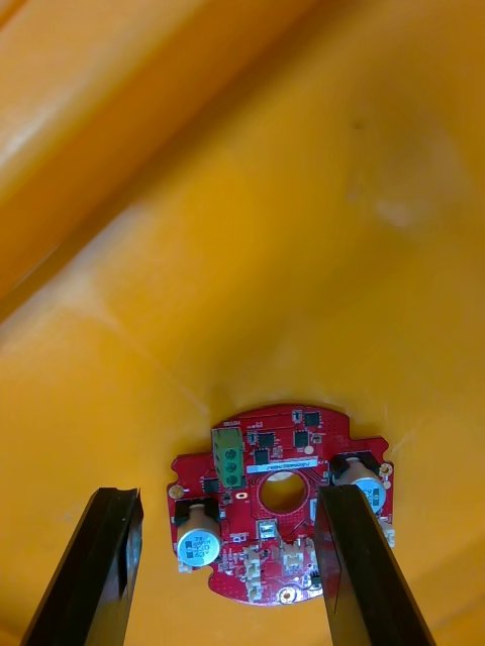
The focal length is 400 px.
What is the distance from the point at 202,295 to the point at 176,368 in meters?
0.029

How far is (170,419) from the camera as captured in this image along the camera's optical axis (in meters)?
0.149

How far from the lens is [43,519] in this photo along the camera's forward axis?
160 mm

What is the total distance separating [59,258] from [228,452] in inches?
3.45

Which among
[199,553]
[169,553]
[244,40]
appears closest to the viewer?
[244,40]

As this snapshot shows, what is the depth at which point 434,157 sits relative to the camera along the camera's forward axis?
0.416ft

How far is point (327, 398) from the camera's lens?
153mm

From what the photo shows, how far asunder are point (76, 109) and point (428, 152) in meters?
0.108

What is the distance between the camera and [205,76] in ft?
0.368

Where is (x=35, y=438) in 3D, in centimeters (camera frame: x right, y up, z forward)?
(-7.3, -4.7, 14.7)

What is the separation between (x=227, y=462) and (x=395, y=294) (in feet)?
0.278

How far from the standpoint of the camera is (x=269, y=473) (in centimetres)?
15.5

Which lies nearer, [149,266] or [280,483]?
[149,266]

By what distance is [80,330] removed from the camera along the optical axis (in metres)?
0.134

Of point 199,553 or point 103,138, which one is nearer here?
point 103,138

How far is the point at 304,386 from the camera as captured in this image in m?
0.150

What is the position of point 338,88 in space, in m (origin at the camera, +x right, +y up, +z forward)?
(0.032, 0.067, 0.117)

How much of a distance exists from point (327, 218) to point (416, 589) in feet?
0.630

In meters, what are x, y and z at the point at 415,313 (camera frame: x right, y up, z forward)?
(0.067, 0.000, 0.145)

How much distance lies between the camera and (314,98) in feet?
0.385

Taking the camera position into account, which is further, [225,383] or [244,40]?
[225,383]

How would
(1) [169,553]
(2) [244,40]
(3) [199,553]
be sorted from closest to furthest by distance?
(2) [244,40] < (3) [199,553] < (1) [169,553]
